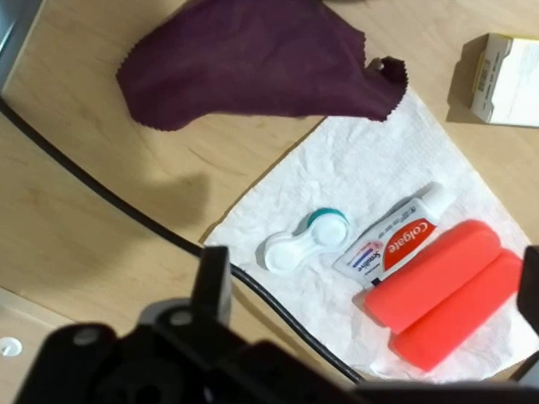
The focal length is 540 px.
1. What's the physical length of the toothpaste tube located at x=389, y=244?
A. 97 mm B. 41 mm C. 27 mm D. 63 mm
A.
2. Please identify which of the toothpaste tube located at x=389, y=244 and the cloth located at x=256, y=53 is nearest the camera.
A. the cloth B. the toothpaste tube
A.
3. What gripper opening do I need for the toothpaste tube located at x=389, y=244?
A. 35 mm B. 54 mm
A.
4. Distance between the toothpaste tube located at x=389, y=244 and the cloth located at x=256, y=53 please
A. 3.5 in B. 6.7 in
B.
